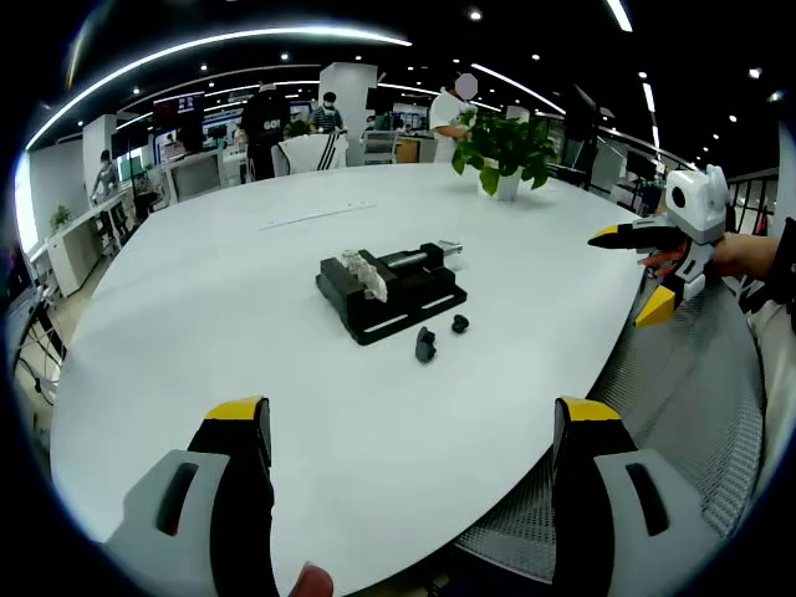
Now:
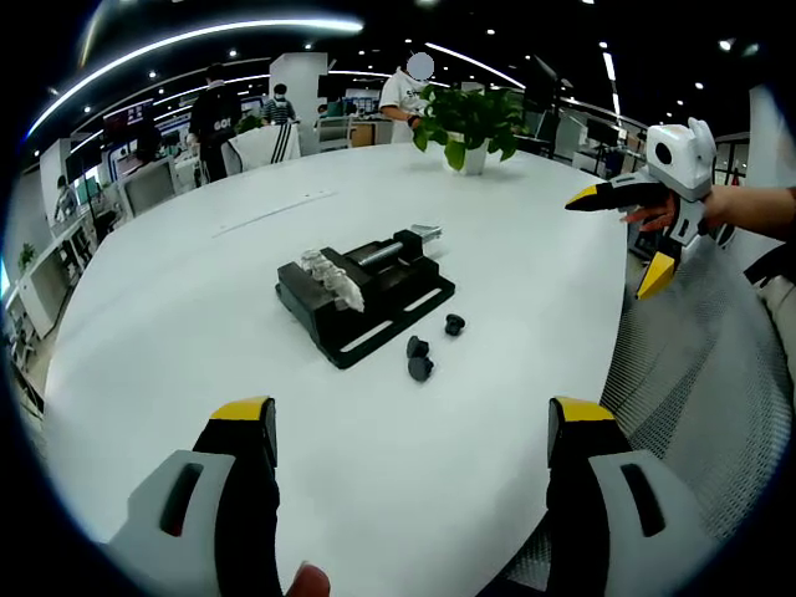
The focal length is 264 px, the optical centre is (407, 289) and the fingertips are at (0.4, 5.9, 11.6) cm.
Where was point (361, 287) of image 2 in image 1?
[387, 283]
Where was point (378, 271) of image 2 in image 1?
[403, 274]
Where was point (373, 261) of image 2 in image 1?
[400, 265]
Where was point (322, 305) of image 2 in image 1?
[354, 291]
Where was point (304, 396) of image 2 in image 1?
[326, 368]
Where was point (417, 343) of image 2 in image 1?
[425, 333]
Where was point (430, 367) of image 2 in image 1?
[433, 352]
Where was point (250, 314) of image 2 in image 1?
[287, 298]
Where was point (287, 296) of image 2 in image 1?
[326, 284]
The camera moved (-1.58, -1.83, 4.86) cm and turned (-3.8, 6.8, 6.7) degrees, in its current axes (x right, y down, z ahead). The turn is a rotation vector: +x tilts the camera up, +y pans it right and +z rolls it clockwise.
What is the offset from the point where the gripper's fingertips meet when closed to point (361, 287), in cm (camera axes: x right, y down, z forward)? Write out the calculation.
In image 1: (387, 283)
Lens distortion: small
With the camera's turn undone = (387, 283) rotated by (3.8, -6.8, -6.7) degrees = (353, 269)
Disparity in y = 269 − 287 = -18 px
Pixels from centre = 269 − 289 = -20 px
Depth = (focal length × move down − pixels from centre × move ahead) ÷ disparity = (264 × (-1.83) − (-20) × 4.86) ÷ (-18) = (-483.12 − (-97.2)) ÷ (-18) = -385.92 ÷ (-18) = 21.4 cm
Right of the camera = (x − centre x) × depth ÷ focal length = (361 − 407) × 21.4 ÷ 264 = -3.7 cm
Down from the camera = (y − centre y) × depth ÷ focal length = (287 − 289) × 21.4 ÷ 264 = -0.2 cm
From the fingertips = (right, down, depth) − fingertips = (-3.7, -0.2, 21.4) − (0.4, 5.9, 11.6) = (-4.1, -6.1, 9.8) cm
If I closed now, would that point be between the fingertips? no
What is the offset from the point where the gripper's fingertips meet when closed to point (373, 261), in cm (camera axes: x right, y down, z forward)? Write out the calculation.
In image 1: (400, 265)
Lens distortion: small
With the camera's turn undone = (400, 265) rotated by (3.8, -6.8, -6.7) degrees = (364, 250)
Disparity in y = 250 − 261 = -11 px
Pixels from centre = 250 − 289 = -39 px
Depth = (focal length × move down − pixels from centre × move ahead) ÷ disparity = (264 × (-1.83) − (-39) × 4.86) ÷ (-11) = (-483.12 − (-189.54)) ÷ (-11) = -293.58 ÷ (-11) = 26.7 cm
Right of the camera = (x − centre x) × depth ÷ focal length = (373 − 407) × 26.7 ÷ 264 = -3.4 cm
Down from the camera = (y − centre y) × depth ÷ focal length = (261 − 289) × 26.7 ÷ 264 = -2.8 cm
From the fingertips = (right, down, depth) − fingertips = (-3.4, -2.8, 26.7) − (0.4, 5.9, 11.6) = (-3.8, -8.7, 15.1) cm
If I closed now, would that point be between the fingertips? no
